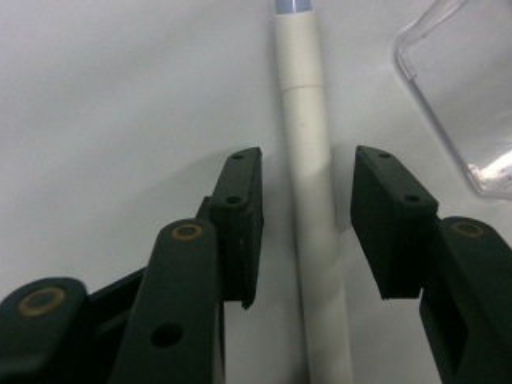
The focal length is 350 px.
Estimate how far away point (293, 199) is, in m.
0.103
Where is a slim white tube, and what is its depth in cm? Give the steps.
Position in the image: (298, 45)
Opposite edges: (294, 200), (332, 196)
Size in pixels = sqrt((332 - 294)**2 + (200 - 196)**2) = 38 px
Real size ~ 1.1 cm
Distance = focal length * real size / size in pixels = 350 * 1.1 / 38 = 10.1 cm
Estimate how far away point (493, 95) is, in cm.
11.1
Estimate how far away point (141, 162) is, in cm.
10.7
